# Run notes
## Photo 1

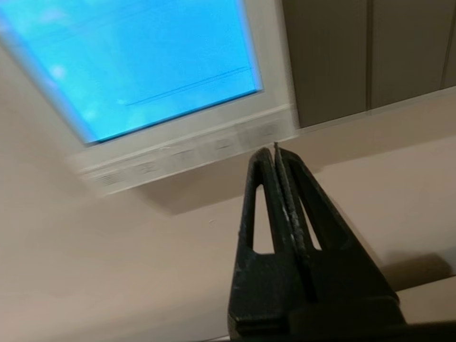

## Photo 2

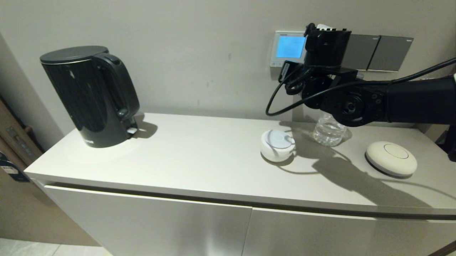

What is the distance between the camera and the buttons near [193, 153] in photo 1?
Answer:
12.2cm
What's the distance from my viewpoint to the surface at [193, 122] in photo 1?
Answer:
11.4cm
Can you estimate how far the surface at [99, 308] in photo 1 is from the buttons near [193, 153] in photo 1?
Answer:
21.0cm
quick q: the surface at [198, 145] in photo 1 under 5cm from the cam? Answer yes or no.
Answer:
no
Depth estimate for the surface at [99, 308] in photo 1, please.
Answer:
26.0cm
